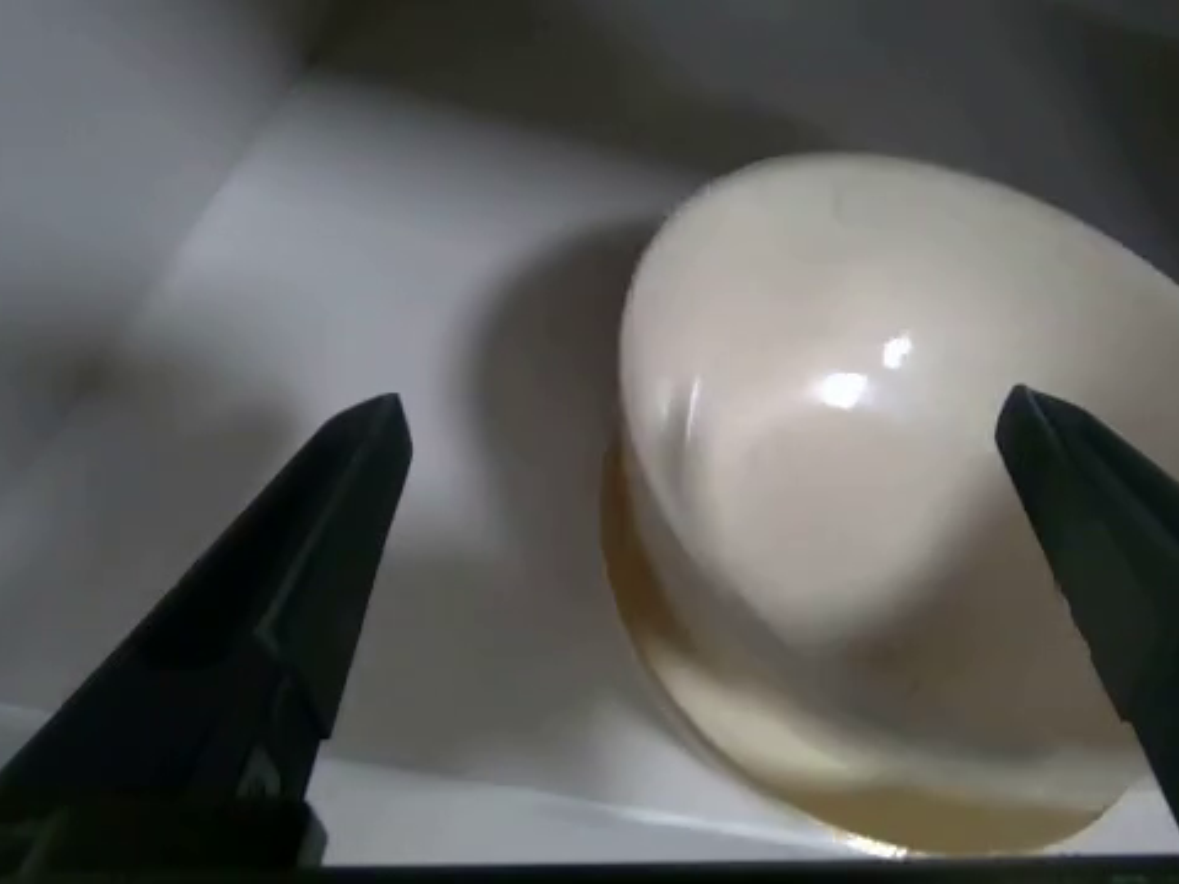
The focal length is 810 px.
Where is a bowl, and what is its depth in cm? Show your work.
Pixel: (968, 492)
Edge pixels: (661, 687), (1178, 288)
Apparent size = √((1178 - 661)² + (687 - 288)²) = 653 px
Real size ≈ 15.8 cm
Distance from the camera = focal length × real size / apparent size = 810 × 15.8 / 653 = 19.6 cm
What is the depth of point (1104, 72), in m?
0.41
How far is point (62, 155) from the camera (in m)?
0.18
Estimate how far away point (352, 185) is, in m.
0.26
